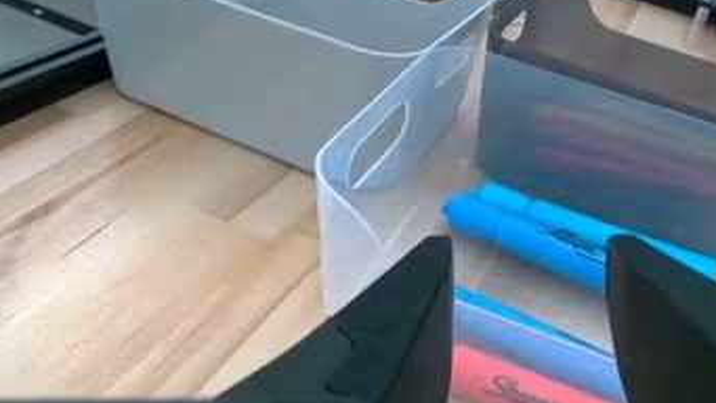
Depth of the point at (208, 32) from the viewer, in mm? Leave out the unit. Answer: 333
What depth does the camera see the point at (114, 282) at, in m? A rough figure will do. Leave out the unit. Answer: 0.29
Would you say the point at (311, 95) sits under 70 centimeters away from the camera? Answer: yes
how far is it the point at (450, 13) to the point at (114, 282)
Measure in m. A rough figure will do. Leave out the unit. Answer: 0.24
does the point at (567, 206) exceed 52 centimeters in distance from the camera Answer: no
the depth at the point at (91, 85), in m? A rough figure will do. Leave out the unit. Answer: 0.41
